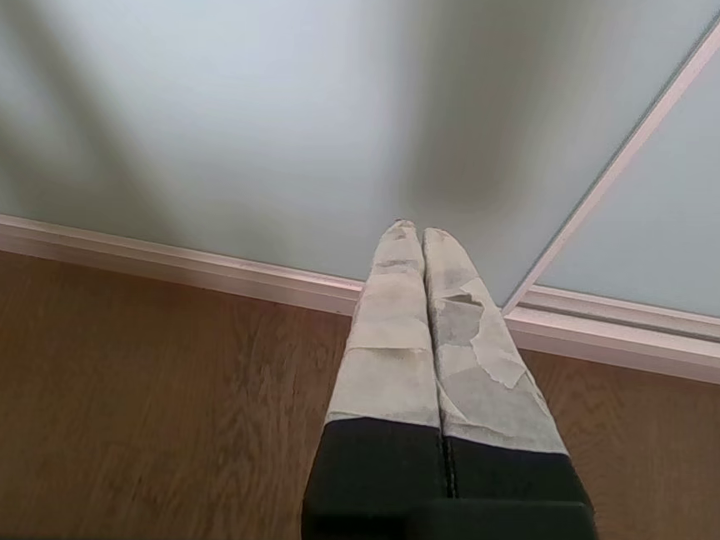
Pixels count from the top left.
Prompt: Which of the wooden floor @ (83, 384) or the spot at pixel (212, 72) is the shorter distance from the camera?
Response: That would be the spot at pixel (212, 72).

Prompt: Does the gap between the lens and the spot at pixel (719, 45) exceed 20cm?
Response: Yes.

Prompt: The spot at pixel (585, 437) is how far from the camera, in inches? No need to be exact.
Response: About 31in from the camera.

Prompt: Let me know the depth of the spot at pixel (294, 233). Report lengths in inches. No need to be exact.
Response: Roughly 26in from the viewpoint.

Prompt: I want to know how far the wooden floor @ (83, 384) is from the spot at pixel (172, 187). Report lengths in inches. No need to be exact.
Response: Straight line: 13in.

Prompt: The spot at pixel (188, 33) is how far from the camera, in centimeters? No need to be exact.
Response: Maybe 40cm.

